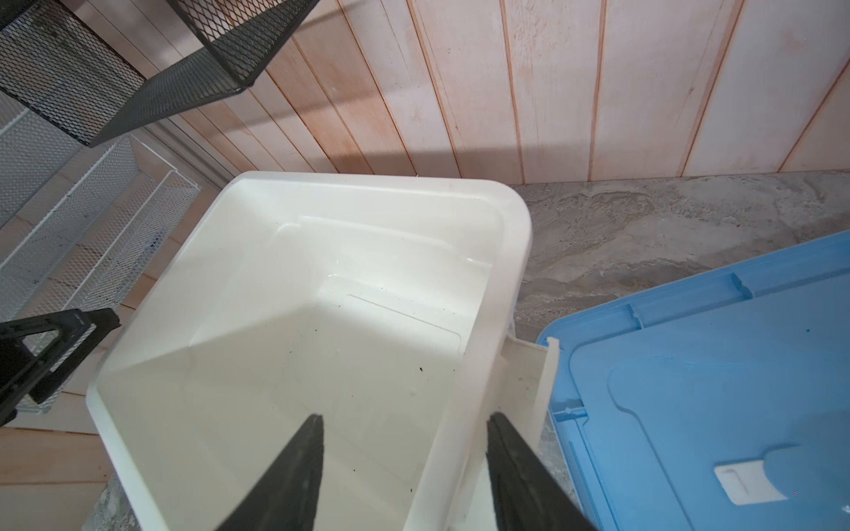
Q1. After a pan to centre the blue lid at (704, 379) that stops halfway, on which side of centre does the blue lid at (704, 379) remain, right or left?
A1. Right

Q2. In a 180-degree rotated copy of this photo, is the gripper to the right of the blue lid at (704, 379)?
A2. Yes

